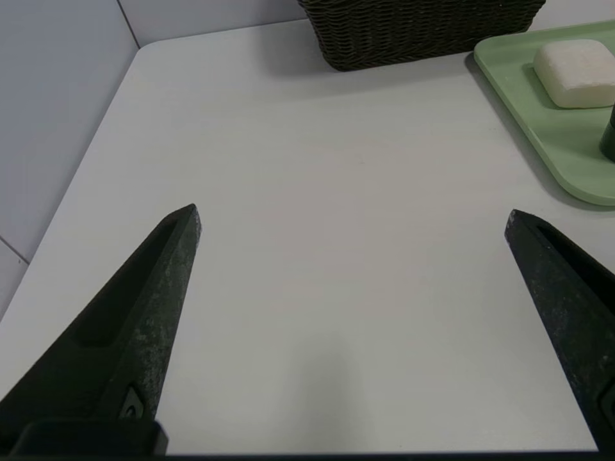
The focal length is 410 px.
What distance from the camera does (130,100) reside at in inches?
19.90

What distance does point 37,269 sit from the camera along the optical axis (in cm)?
33.7

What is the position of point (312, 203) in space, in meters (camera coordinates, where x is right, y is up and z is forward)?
(0.005, 0.022, 0.340)

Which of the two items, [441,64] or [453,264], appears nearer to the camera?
[453,264]

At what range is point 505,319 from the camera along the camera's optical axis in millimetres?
247

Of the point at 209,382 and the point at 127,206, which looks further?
the point at 127,206

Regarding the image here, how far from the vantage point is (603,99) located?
35.8 cm

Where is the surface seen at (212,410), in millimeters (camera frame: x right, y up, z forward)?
(-55, -104, 238)

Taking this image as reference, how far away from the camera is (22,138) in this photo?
358mm

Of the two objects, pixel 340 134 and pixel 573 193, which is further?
pixel 340 134

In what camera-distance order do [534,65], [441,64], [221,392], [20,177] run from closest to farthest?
1. [221,392]
2. [20,177]
3. [534,65]
4. [441,64]

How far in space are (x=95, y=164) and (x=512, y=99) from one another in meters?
0.42

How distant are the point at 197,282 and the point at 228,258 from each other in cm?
2.8

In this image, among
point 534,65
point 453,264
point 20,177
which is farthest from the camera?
point 534,65

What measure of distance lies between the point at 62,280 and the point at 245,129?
0.22 meters

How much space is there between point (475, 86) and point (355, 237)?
23.6 centimetres

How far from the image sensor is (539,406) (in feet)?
0.69

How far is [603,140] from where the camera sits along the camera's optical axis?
325 millimetres

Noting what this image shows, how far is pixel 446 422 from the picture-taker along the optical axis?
21.4cm

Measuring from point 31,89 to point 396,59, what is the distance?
0.37 m

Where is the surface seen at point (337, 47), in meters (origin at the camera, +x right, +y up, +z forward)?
(0.034, 0.200, 0.450)

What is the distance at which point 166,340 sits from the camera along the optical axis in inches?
3.71

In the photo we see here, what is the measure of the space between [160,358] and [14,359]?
0.857 feet
